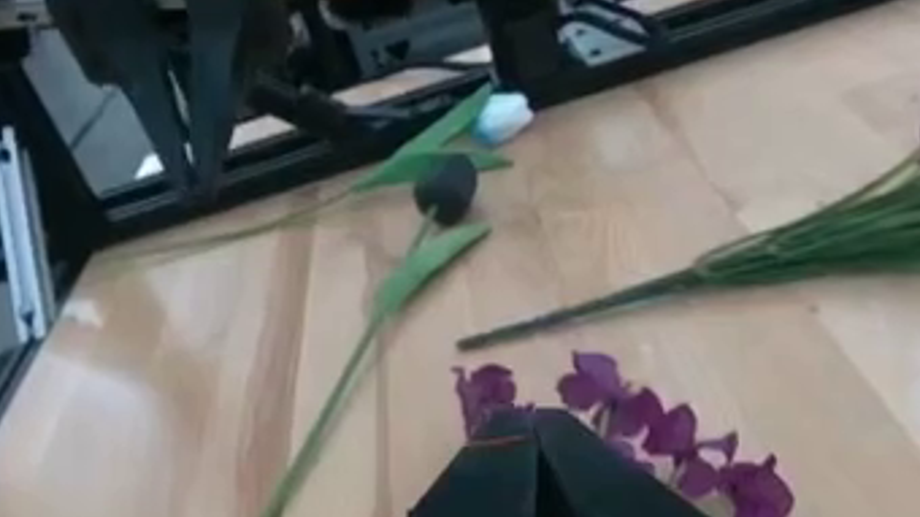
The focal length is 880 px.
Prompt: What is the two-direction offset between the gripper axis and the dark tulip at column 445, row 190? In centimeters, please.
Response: left by 1.6 centimeters, down by 7.2 centimeters

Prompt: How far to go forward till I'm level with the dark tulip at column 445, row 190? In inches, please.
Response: 16.1 inches

